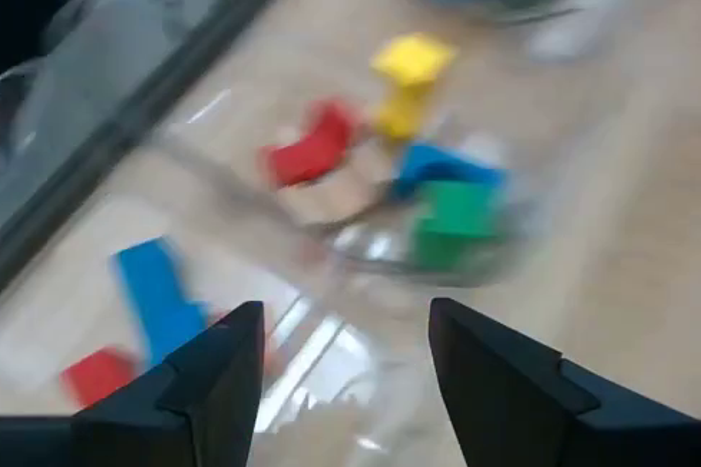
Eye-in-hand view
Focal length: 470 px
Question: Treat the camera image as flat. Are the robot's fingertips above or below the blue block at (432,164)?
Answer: below

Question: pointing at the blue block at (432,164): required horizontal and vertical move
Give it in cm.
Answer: 6.7 to the right, 0.8 up

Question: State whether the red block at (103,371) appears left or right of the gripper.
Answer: left

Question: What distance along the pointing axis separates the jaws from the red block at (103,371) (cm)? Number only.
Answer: 11.7

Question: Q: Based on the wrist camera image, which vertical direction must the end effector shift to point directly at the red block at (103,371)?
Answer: down

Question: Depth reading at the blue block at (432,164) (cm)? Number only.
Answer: 28.0

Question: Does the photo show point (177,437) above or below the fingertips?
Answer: below

